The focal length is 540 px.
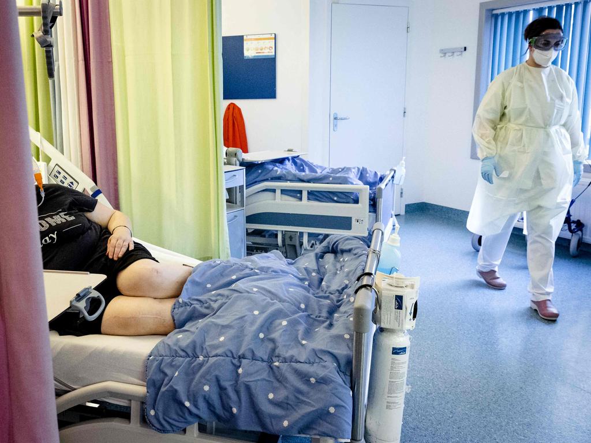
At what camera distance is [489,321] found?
3172mm

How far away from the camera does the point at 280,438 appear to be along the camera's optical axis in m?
2.02

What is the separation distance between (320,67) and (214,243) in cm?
266

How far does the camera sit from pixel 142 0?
2.83 metres

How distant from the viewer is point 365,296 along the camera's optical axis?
4.53ft

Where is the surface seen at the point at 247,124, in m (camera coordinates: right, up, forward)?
(-0.47, 0.95, 5.30)

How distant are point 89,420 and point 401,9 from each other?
497cm

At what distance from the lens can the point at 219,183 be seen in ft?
9.45

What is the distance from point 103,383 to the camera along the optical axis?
1566 mm

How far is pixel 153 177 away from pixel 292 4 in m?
2.53

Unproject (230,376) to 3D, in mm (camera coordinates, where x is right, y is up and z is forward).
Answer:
(-178, -424, 1482)

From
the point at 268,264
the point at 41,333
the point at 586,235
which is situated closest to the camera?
the point at 41,333

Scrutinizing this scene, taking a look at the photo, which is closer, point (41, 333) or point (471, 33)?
point (41, 333)

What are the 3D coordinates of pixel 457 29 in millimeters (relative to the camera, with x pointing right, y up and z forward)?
(1617, 1923, 5406)

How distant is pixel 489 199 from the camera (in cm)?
347

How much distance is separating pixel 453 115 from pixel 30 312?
5.24m

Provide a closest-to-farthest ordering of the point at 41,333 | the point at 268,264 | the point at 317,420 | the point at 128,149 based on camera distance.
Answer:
1. the point at 41,333
2. the point at 317,420
3. the point at 268,264
4. the point at 128,149

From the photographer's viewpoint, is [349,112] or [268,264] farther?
[349,112]

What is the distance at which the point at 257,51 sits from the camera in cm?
504

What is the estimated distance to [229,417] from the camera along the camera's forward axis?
1.46 m

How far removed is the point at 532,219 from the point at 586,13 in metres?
2.16

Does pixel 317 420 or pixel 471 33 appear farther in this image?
pixel 471 33

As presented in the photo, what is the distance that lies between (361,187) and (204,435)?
1.94m
